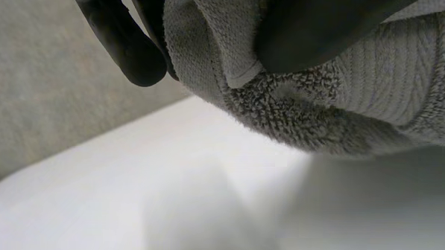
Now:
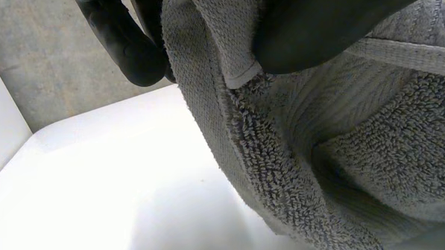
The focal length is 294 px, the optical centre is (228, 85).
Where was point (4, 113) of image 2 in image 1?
out of view
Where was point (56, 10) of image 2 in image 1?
[8, 53]
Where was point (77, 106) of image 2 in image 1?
[40, 152]
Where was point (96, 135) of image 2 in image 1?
[59, 183]
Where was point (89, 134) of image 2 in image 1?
[51, 183]
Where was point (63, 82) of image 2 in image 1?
[23, 128]
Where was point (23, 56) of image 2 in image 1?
out of view
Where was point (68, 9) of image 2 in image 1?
[22, 51]
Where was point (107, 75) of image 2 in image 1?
[71, 115]
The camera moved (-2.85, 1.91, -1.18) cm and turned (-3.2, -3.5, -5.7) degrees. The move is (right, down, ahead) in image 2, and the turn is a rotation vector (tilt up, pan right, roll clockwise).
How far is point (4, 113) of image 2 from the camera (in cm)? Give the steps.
In image 1: out of view, so can't triangulate
Depth ≈ 54.6 cm
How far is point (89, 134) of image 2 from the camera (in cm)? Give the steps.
In image 1: (51, 183)
Lens distortion: small
With the camera's turn undone = (51, 183) rotated by (3.2, 3.5, 5.7) degrees = (69, 146)
Parallax in x = 69 − 89 = -20 px
Pixels from centre = 69 − 228 = -159 px
Depth = (focal length × move right − pixels from centre × move ahead) / parallax = (294 × (-2.85) − (-159) × (-1.18)) / (-20) = (-837.9 − 187.62) / (-20) = -1025.52 / (-20) = 51.3 cm
